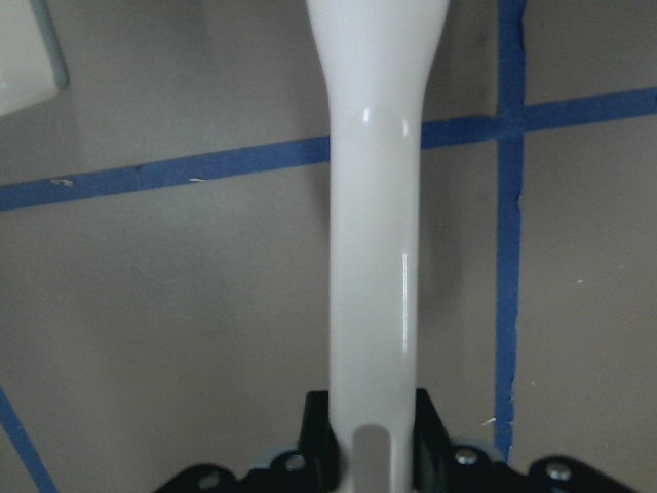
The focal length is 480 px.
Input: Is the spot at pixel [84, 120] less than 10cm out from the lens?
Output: no
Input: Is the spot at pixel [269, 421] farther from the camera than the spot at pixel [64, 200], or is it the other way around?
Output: spot at pixel [269, 421]
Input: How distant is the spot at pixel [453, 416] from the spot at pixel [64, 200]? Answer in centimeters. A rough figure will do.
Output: 20
